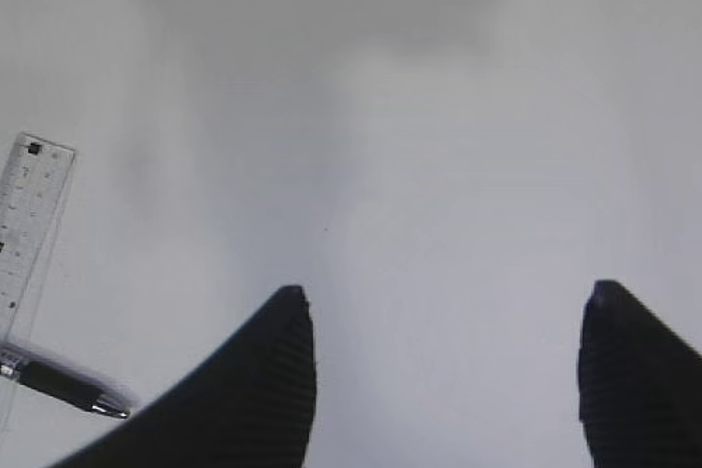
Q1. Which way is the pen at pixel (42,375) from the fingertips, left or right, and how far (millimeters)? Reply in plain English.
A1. Lining my fingers up with the pen at pixel (42,375) takes a sideways move of 190 millimeters to the left.

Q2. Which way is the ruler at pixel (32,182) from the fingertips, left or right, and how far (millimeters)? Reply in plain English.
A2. Lining my fingers up with the ruler at pixel (32,182) takes a sideways move of 195 millimeters to the left.

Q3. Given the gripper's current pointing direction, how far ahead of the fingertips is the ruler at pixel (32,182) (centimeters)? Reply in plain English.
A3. In the pointing direction, the distance still to close between the jaws and the ruler at pixel (32,182) is 20.9 centimeters.

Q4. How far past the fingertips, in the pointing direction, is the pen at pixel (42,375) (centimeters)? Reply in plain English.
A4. Looking down the gripper's axis, the fingertips are behind the pen at pixel (42,375) by 16.8 centimeters.

